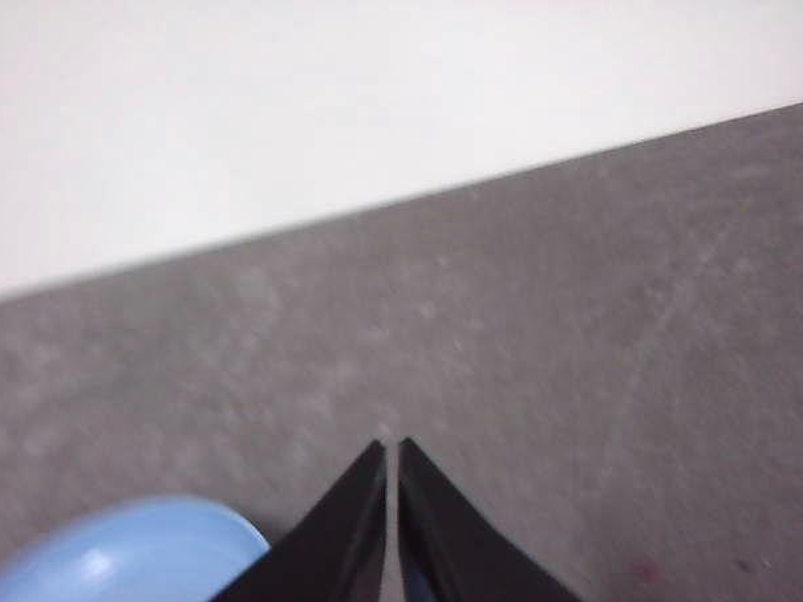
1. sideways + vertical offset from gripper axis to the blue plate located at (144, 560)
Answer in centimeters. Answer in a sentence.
To center the blue plate located at (144, 560) on the tool axis, the gripper moves 13.3 cm to the left and 16.9 cm down.
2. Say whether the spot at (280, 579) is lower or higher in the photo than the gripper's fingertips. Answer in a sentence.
The spot at (280, 579) is lower in the photo.
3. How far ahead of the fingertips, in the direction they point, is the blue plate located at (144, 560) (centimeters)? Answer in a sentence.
Along the tool axis, the blue plate located at (144, 560) sits beyond the tool tip by 15.2 cm.
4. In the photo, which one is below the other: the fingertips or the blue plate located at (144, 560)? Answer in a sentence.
In the photo, the blue plate located at (144, 560) is below the fingertips.
